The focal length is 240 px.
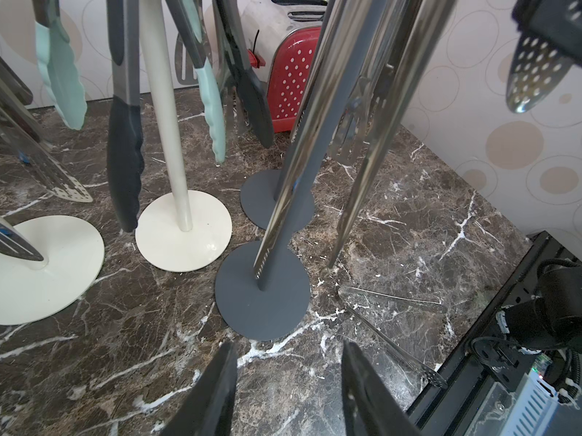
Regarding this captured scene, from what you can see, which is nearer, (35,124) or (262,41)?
(35,124)

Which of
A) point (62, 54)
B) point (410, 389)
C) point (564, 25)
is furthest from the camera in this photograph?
point (410, 389)

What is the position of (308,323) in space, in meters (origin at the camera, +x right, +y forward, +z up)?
(0.025, 0.349, -0.141)

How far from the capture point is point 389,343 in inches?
14.00

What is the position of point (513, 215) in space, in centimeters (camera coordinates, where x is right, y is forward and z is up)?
(56.3, 62.3, 0.6)

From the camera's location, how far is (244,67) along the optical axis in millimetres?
195

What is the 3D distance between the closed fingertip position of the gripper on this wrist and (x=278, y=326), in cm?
25.5

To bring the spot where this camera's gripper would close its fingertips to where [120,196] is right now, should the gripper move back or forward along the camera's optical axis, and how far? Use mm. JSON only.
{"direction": "forward", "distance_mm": 69}

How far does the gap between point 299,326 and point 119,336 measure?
0.737 feet

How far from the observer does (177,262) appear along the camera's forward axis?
349mm

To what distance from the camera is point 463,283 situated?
1.469 ft

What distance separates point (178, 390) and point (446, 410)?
34.5 cm

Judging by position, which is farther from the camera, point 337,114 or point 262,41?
point 262,41

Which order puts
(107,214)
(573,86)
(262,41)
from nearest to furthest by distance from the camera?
(107,214) < (262,41) < (573,86)

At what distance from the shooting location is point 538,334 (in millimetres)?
358

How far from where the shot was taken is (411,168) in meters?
0.600

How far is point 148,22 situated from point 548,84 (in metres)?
0.251

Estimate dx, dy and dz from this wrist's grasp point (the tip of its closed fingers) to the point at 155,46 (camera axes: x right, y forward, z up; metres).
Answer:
(-0.101, 0.087, 0.171)

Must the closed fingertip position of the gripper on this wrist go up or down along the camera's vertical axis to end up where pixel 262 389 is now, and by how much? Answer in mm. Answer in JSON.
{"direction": "down", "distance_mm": 144}

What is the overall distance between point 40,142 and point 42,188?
0.248 meters

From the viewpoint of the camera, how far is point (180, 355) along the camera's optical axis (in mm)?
295

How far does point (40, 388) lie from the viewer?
0.826ft

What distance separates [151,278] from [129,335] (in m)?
0.069

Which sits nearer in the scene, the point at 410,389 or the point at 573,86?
the point at 410,389

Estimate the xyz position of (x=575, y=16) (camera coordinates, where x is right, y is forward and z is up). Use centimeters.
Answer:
(13.4, 11.6, 8.9)

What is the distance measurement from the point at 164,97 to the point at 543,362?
63.2cm

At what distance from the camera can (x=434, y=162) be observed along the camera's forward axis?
63.3 centimetres
